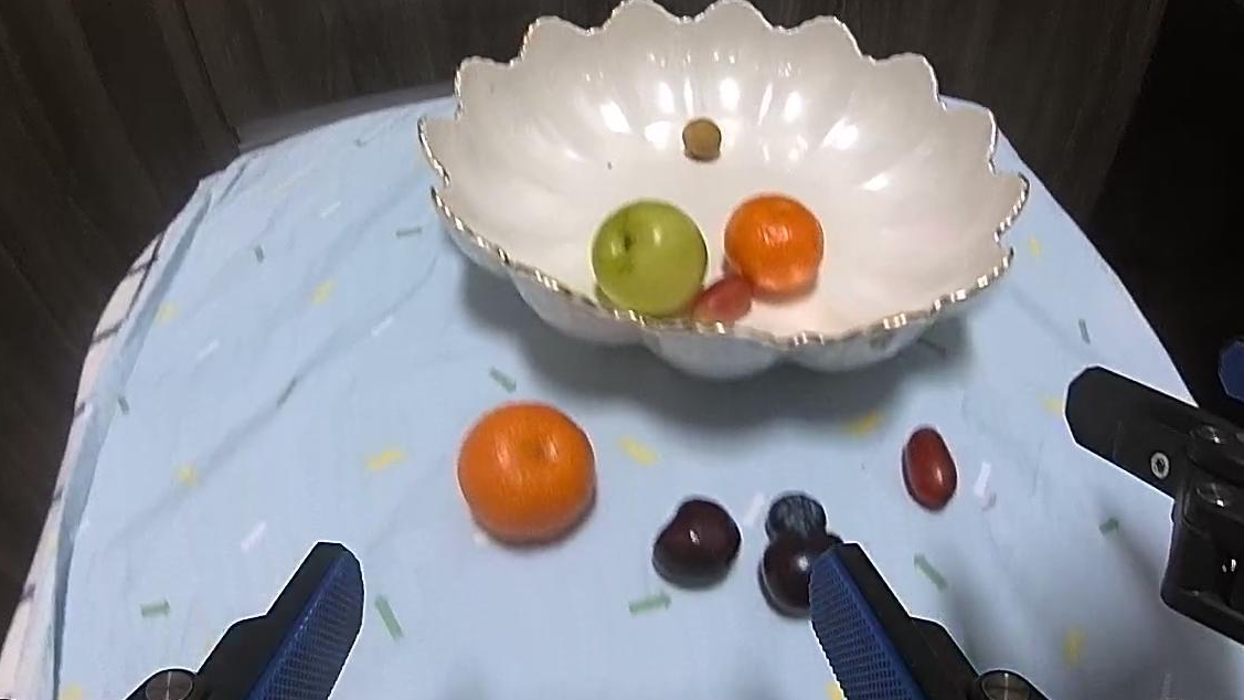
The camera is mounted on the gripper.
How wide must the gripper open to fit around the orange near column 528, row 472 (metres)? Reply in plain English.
To fit around the orange near column 528, row 472, the fingers should spread 0.046 metres.
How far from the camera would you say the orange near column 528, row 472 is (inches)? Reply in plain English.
From the viewpoint of this photo, the orange near column 528, row 472 is 8.6 inches away.
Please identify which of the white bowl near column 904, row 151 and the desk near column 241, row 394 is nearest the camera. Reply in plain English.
Between the white bowl near column 904, row 151 and the desk near column 241, row 394, the one more in the foreground is the desk.
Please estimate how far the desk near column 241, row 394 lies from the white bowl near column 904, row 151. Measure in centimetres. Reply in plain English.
A string stretched from the desk near column 241, row 394 to the white bowl near column 904, row 151 would measure 36.5 centimetres.
